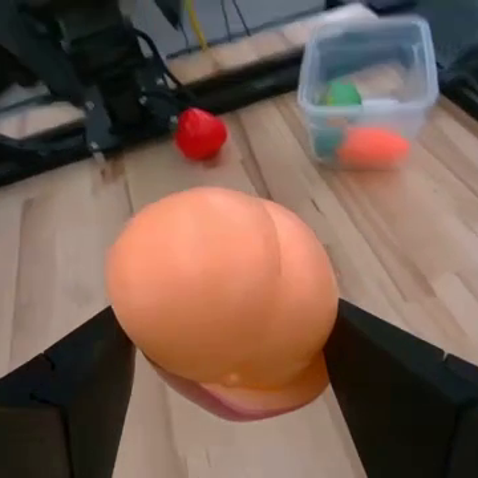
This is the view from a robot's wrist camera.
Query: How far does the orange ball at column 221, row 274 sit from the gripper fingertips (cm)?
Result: 3.4 cm
